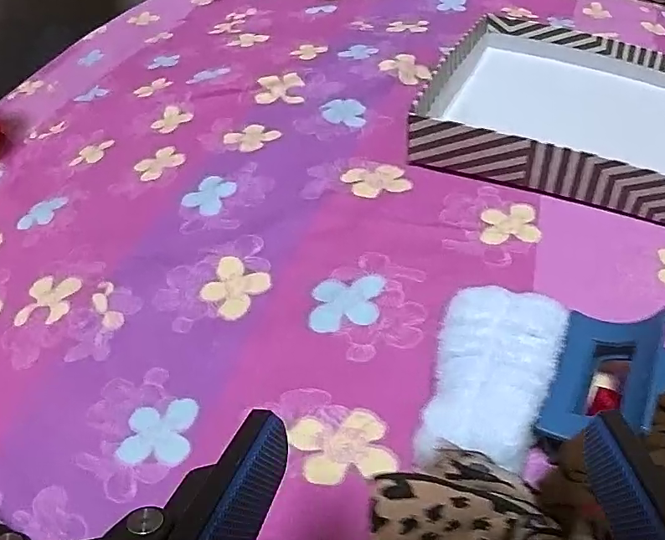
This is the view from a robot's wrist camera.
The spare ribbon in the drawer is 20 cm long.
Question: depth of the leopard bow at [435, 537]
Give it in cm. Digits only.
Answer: 13.7

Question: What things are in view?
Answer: Striped open box, fluffy white item, leopard-print item, blue object, floral cloth, gripper fingers

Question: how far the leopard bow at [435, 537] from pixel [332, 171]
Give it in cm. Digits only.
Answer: 24.5

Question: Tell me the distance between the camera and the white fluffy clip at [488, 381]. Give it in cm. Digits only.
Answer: 17.4

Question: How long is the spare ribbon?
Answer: The spare ribbon is 20 cm long.

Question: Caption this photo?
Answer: A gripper hovers over a flowery pink and purple cloth with a striped box and a few small items on it.

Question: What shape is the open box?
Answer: Rectangular and shallow

